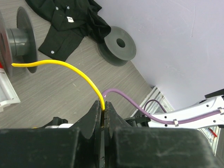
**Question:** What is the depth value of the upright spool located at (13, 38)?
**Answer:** 40 cm.

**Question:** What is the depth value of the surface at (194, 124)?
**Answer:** 34 cm.

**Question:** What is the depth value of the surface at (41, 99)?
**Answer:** 52 cm.

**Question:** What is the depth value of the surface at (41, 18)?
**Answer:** 64 cm.

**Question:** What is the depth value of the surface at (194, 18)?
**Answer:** 63 cm.

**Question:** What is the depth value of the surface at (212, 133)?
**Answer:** 104 cm.

